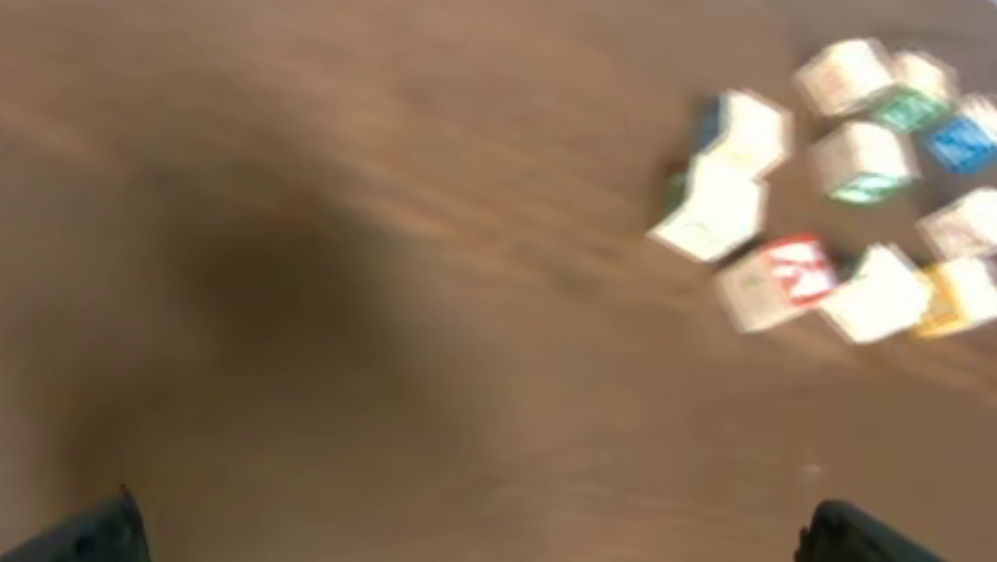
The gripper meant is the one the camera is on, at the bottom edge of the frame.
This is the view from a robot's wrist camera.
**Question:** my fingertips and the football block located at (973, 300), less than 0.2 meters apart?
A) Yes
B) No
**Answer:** B) No

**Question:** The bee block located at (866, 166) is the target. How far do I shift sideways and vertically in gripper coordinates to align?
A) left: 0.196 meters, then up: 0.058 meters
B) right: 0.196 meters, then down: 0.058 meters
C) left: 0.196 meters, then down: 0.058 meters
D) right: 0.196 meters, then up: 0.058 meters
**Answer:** B) right: 0.196 meters, then down: 0.058 meters

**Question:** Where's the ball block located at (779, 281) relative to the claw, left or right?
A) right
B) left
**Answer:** A) right

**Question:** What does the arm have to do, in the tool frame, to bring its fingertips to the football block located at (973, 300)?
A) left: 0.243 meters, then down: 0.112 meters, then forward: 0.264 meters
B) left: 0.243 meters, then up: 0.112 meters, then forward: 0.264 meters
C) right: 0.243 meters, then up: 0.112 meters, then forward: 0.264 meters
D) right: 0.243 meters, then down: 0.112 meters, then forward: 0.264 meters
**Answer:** D) right: 0.243 meters, then down: 0.112 meters, then forward: 0.264 meters

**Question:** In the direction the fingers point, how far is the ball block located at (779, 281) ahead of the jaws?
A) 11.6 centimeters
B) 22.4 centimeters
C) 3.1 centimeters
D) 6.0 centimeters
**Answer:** B) 22.4 centimeters

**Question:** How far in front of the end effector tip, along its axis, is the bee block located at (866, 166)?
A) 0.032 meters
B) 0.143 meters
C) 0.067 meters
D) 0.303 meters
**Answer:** D) 0.303 meters

